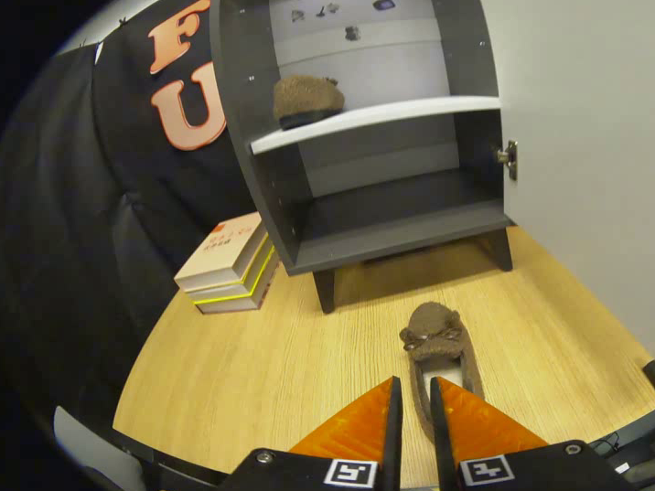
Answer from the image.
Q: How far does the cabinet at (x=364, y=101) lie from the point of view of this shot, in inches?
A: roughly 21.7in
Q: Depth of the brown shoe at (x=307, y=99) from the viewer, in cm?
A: roughly 34.2cm
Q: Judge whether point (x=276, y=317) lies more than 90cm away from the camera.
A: no
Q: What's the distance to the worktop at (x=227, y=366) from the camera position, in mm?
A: roughly 433mm
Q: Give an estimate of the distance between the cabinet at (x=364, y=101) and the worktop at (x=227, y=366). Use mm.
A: roughly 614mm
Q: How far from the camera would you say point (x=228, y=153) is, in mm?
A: roughly 812mm
